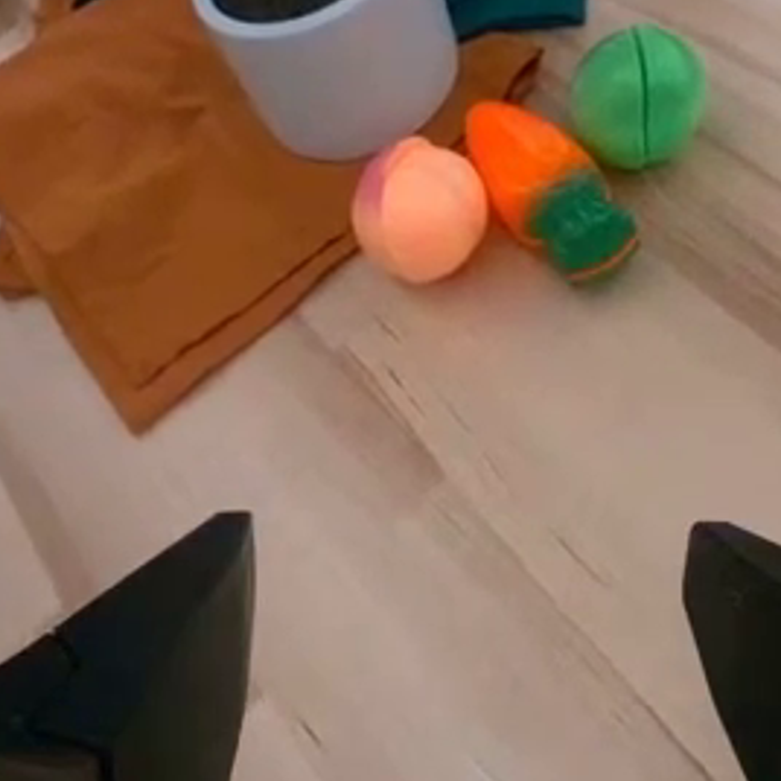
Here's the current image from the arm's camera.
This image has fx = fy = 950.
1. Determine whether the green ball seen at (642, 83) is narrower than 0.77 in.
nope
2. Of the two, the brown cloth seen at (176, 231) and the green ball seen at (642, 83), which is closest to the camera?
green ball
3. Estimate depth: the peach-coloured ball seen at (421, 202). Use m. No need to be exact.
0.34
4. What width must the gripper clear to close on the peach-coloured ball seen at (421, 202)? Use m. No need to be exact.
0.05
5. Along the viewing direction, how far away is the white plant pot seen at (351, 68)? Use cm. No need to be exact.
37
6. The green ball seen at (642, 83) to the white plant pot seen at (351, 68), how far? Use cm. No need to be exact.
11
